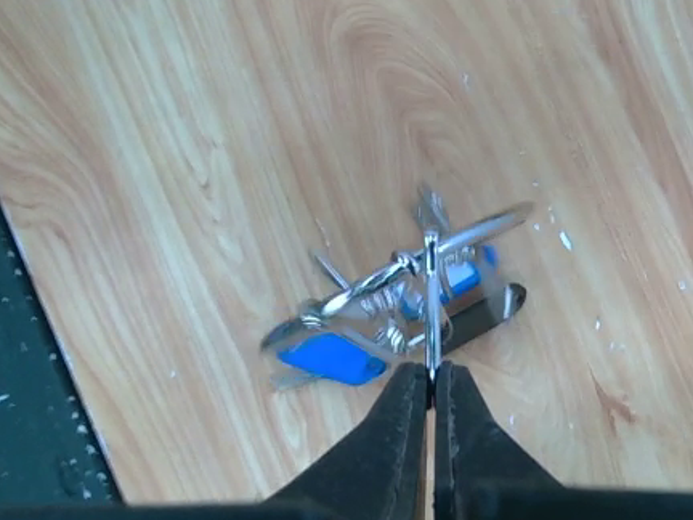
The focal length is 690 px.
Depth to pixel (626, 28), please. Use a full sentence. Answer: The camera is separated from pixel (626, 28) by 28.9 centimeters.
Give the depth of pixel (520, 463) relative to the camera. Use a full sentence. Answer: The picture puts pixel (520, 463) at a depth of 8.7 centimeters.
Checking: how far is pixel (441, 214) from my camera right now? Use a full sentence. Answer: Pixel (441, 214) sits 28.9 centimeters from the camera.
